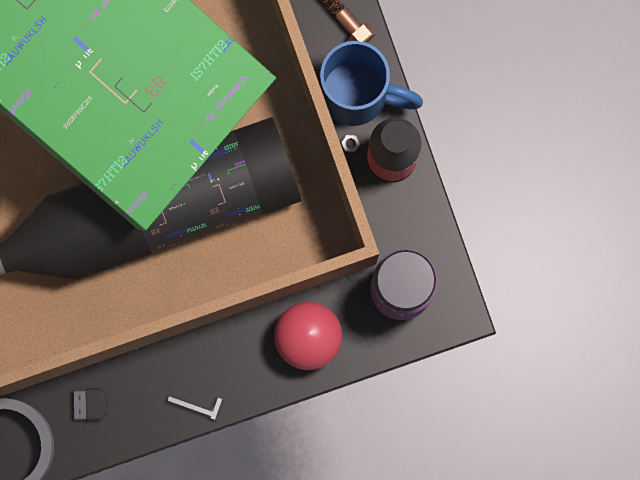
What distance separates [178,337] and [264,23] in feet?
1.071

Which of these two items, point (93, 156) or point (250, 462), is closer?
point (93, 156)

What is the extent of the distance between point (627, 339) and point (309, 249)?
1029 millimetres

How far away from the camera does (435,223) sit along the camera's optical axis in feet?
8.017

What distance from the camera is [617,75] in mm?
3397

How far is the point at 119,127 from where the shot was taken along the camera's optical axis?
2.286 meters

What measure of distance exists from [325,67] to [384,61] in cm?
5.9

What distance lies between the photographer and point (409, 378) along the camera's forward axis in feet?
11.017

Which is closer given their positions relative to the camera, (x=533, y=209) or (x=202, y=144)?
(x=202, y=144)

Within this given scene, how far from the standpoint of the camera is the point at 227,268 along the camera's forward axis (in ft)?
7.993

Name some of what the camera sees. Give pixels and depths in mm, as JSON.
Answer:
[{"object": "plug", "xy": [90, 404], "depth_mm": 2416}, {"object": "bottle", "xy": [199, 209], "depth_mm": 2359}]

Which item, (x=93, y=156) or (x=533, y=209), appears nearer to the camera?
(x=93, y=156)

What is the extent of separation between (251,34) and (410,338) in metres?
0.344

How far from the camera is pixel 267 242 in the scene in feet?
8.001

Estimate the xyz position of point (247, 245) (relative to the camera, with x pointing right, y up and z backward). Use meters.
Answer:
(-0.072, -0.005, -2.438)

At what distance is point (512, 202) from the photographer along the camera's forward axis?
11.092 ft

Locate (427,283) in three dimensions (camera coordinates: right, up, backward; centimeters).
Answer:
(10.2, -4.1, -231.7)

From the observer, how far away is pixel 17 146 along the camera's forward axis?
2.447 meters
